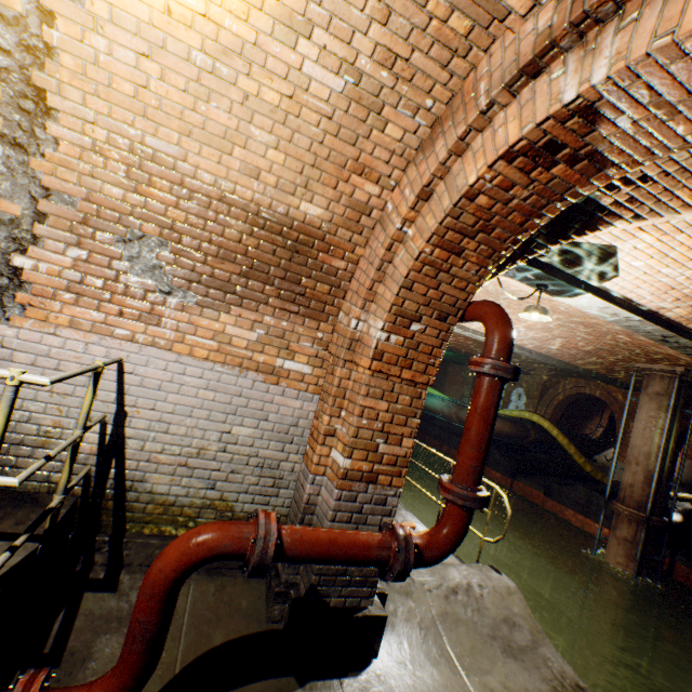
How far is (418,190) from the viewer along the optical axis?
266cm

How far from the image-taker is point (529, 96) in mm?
1948

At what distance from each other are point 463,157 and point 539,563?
16730mm

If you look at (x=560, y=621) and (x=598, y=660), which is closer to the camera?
(x=598, y=660)

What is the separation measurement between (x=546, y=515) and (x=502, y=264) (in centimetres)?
1449

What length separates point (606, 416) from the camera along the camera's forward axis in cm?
1978

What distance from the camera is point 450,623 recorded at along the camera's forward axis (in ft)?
12.1

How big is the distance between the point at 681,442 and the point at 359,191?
1681cm

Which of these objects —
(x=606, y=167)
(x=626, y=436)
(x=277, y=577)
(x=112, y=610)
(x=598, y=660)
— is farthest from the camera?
(x=626, y=436)

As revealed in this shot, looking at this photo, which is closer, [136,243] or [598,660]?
[136,243]

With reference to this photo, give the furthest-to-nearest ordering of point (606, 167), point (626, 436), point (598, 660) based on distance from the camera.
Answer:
point (626, 436)
point (598, 660)
point (606, 167)

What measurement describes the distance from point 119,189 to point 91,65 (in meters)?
0.78

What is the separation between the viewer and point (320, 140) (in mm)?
2725

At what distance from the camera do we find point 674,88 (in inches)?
59.0

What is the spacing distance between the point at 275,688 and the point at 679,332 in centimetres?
725

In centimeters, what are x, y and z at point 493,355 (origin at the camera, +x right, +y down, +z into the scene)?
(116, 7, 272)

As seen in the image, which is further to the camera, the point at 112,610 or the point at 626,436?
the point at 626,436

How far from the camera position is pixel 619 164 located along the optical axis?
2.01 meters

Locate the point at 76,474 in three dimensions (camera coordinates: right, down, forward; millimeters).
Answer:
(-2292, 1089, 2939)

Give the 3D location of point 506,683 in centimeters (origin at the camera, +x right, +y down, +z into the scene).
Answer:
(152, 319, 327)

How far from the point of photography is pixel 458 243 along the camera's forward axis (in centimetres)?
270

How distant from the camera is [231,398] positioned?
333 cm

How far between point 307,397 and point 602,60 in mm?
3138
